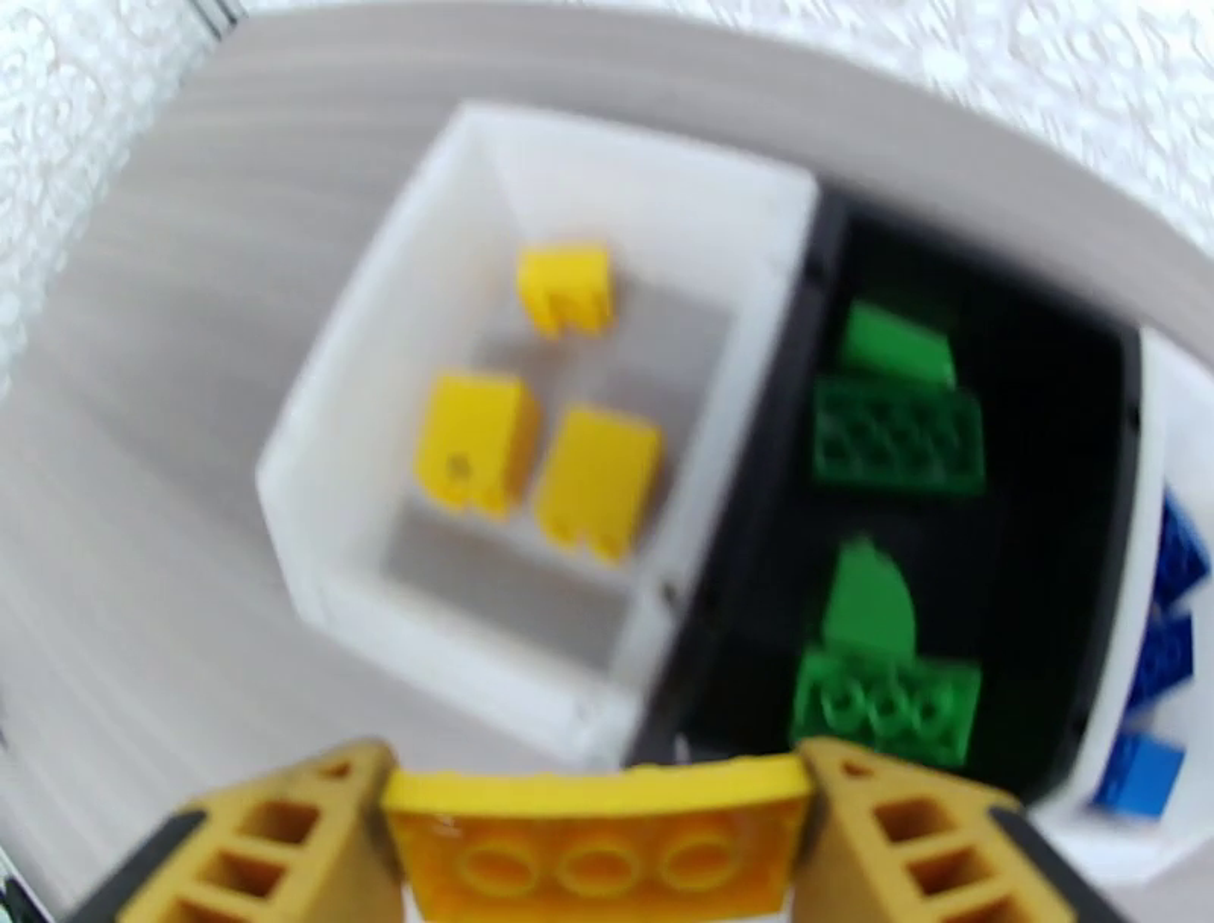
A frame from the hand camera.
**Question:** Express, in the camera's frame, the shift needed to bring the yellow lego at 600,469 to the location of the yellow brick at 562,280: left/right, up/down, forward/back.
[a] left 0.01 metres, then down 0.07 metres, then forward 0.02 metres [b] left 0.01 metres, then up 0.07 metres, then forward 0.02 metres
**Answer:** b

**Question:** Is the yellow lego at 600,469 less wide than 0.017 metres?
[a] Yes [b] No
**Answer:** b

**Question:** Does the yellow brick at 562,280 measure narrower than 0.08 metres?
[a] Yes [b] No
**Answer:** a

